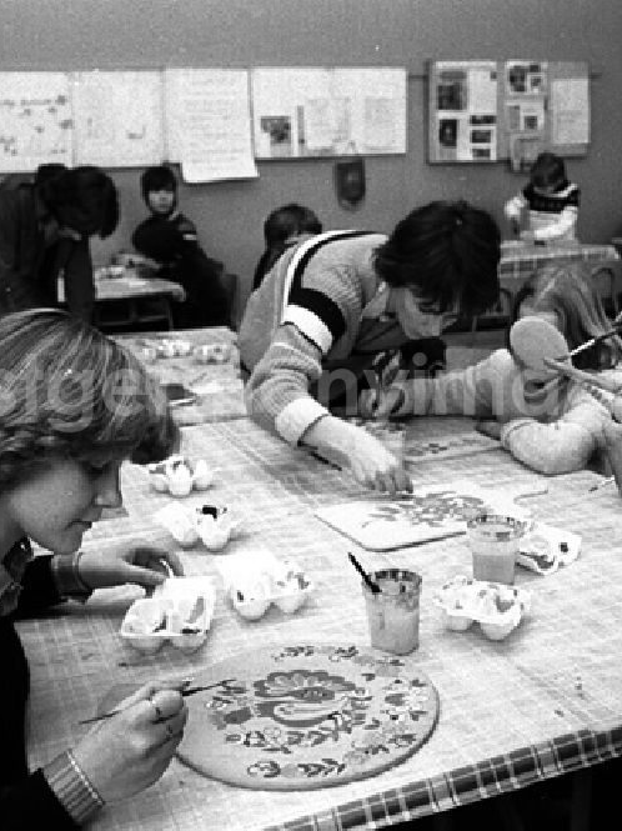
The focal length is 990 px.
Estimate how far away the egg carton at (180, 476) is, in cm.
238.3
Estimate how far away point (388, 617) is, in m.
1.573
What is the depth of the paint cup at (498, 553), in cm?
179.5
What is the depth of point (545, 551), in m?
1.925
